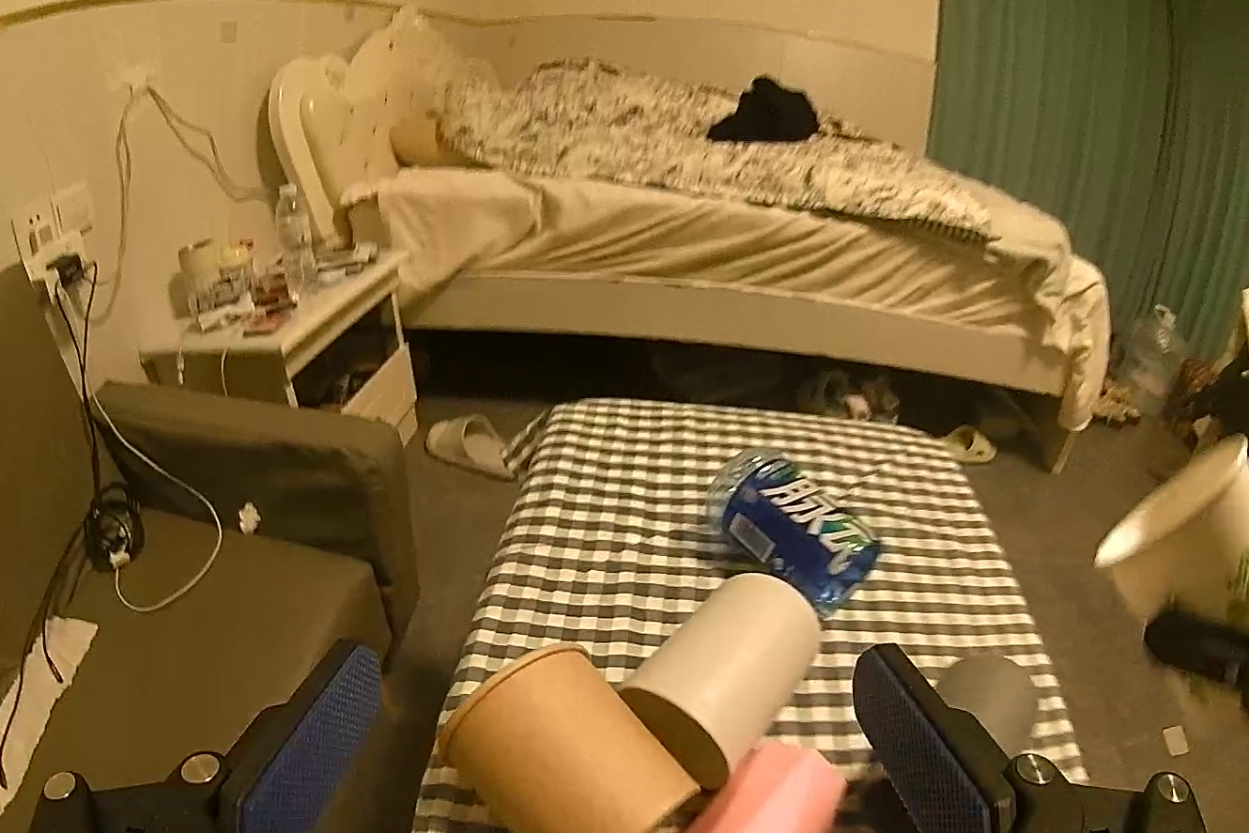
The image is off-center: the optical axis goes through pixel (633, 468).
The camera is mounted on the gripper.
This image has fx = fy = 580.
[request] so where's the brown cup relative to the camera? x, y, z please, in centimetres, axes x forward, y left, z up.
[reply] (21.1, 2.7, -10.1)
[request] Measured from the camera, what are the coordinates of the blue bottle along x forward, y left, z up? Please use centimetres.
[reply] (34.9, -9.6, -1.4)
